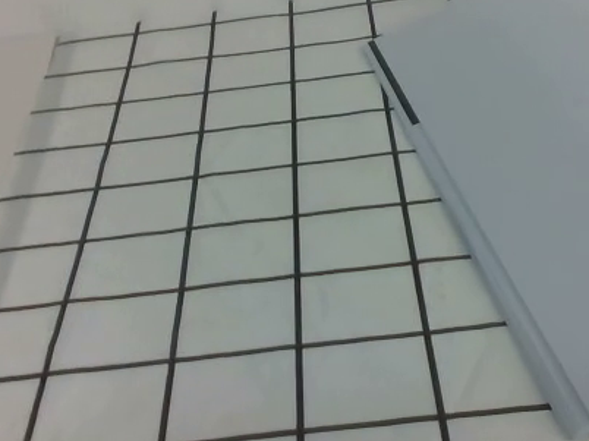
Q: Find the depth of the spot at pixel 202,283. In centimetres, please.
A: approximately 40.7 centimetres
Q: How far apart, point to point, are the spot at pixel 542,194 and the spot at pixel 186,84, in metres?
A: approximately 0.246 metres
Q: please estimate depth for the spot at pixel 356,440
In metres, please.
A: approximately 0.325 metres
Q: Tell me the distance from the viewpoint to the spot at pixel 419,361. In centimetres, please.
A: approximately 35.0 centimetres
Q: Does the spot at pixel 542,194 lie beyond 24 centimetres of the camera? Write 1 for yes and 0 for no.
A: 1
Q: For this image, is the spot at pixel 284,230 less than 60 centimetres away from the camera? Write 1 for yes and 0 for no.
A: 1
